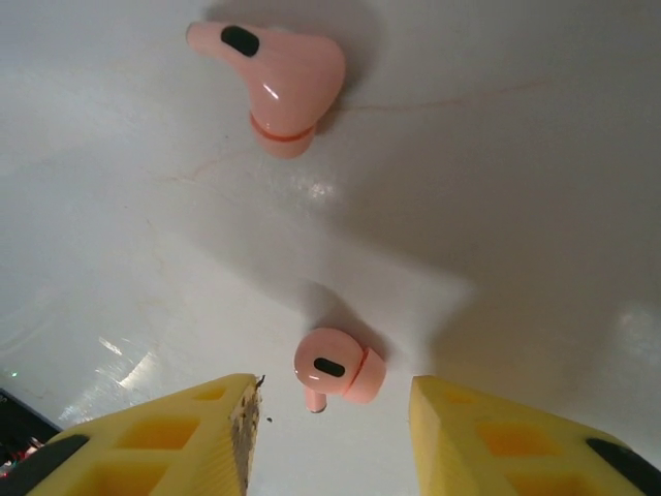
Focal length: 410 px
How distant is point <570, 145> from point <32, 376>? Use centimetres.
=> Roughly 28.2 centimeters.
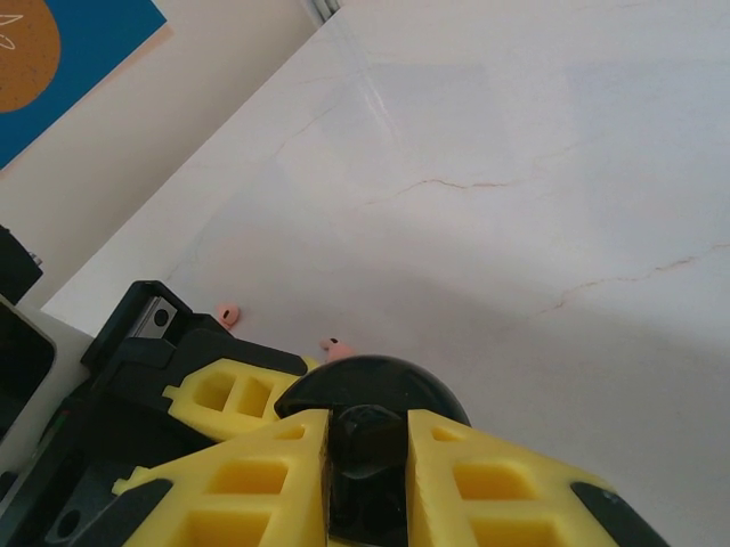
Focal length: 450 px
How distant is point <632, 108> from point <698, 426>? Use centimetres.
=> Roughly 21.9 centimeters.
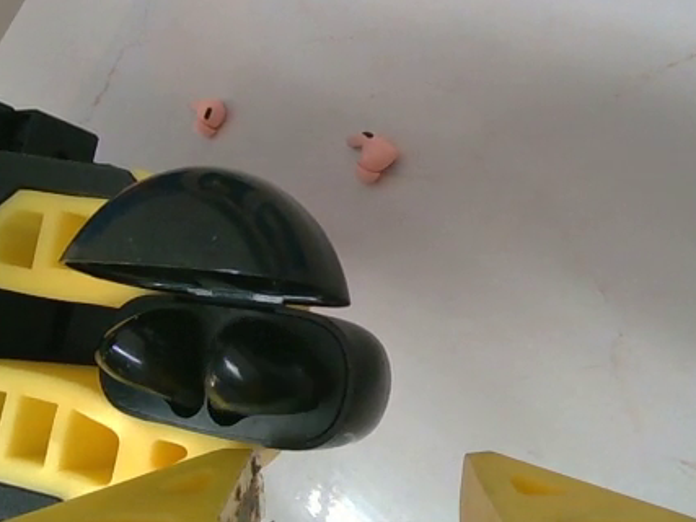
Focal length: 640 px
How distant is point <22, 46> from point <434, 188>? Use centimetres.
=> Roughly 44.8 centimeters.
